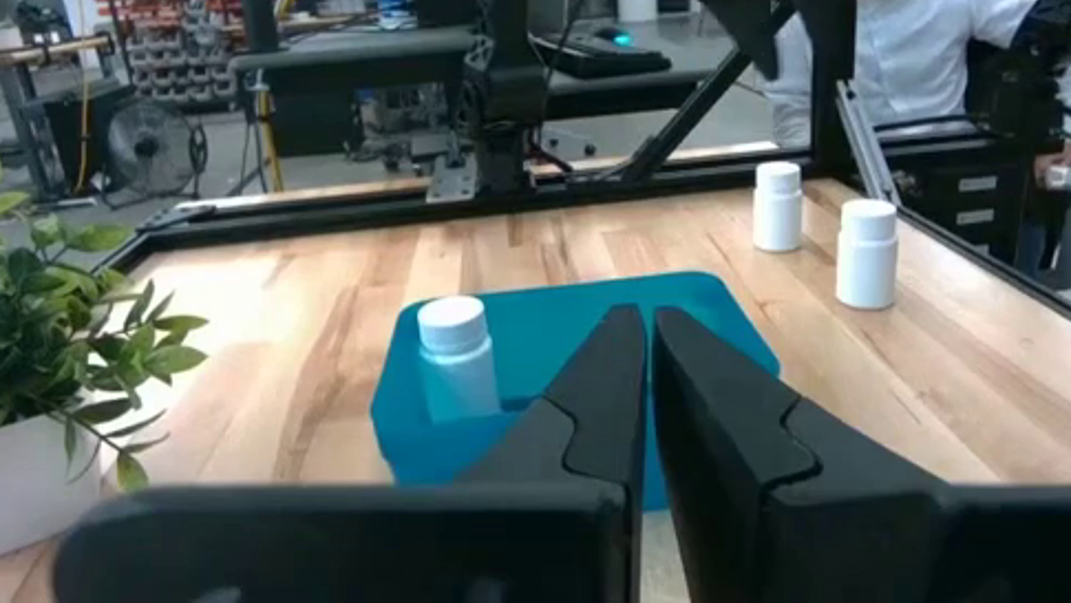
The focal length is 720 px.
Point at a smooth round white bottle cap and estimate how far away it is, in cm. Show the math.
Location: (451, 316)
Edges: (419, 330), (485, 320)
Span in pixels = √((485 - 419)² + (330 - 320)²) = 67 px
Physical span ≈ 3.5 cm
Depth = focal length × physical span / span in pixels = 720 × 3.5 / 67 = 37.6 cm
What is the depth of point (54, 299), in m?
0.354
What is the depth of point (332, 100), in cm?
107.7
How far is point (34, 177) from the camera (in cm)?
342.9
